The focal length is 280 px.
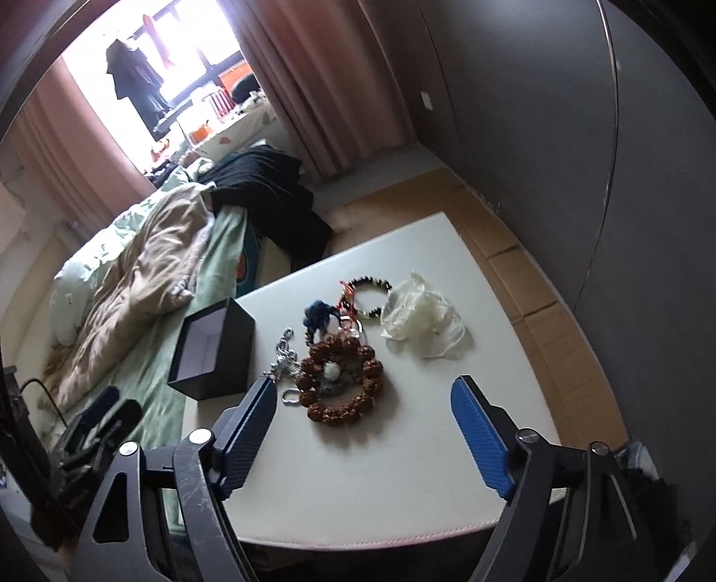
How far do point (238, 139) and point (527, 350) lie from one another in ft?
5.92

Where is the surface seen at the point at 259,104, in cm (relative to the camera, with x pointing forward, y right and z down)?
(121.2, -60.6, -119.5)

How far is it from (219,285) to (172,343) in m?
0.17

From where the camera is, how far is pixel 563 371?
1.792ft

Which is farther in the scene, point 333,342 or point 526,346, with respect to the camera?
point 526,346

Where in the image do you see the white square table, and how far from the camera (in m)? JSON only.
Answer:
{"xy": [403, 470], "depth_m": 0.203}

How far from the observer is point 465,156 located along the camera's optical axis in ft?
3.10

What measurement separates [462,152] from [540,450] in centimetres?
118.4

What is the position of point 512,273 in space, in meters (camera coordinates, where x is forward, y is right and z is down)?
(0.766, 0.466, -0.109)

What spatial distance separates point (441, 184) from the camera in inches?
45.62

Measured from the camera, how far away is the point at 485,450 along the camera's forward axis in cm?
7.6

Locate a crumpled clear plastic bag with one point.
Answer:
(423, 320)

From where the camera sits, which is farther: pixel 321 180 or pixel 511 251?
pixel 321 180

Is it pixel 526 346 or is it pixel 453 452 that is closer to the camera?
pixel 453 452

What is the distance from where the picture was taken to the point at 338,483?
0.703 feet

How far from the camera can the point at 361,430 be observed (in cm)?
23.8

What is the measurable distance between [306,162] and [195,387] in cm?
149.5

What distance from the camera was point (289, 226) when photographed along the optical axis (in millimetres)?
983

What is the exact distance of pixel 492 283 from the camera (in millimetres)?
775
